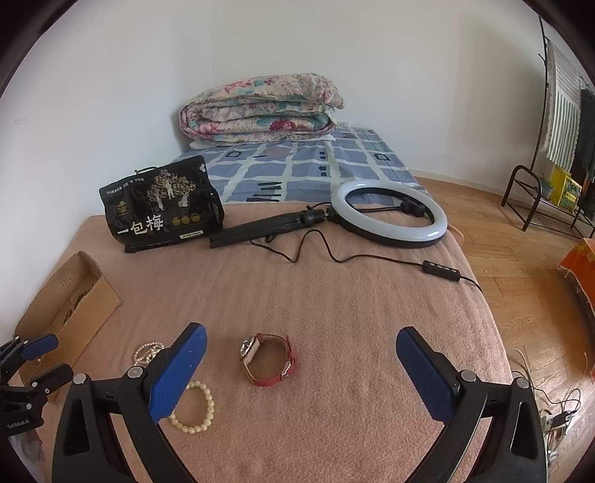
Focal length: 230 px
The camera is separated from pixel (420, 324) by 255 mm.
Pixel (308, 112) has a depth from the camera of 824 mm.
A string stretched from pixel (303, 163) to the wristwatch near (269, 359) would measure 639 mm.
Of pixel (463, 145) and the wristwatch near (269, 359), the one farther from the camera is pixel (463, 145).
